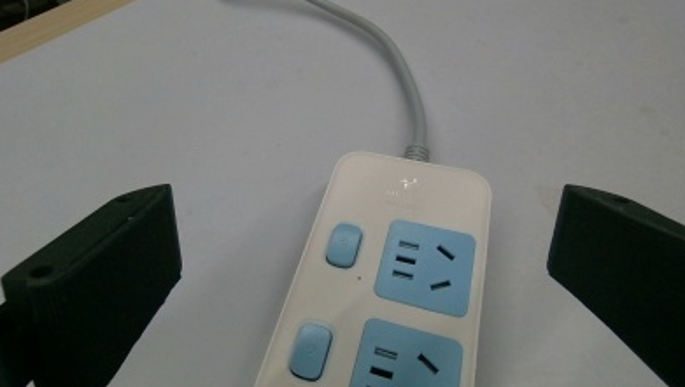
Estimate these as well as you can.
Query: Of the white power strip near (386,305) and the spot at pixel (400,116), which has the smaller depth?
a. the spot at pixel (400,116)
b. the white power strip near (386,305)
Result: b
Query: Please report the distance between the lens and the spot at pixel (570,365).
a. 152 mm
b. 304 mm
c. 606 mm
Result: a
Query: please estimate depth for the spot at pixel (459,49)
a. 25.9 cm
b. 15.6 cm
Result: a
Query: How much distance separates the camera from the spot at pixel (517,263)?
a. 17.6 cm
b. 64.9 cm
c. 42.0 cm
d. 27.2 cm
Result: a
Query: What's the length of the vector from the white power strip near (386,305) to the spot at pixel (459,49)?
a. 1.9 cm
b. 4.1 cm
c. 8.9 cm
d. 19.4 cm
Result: d
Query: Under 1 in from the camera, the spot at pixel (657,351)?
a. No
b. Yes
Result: a
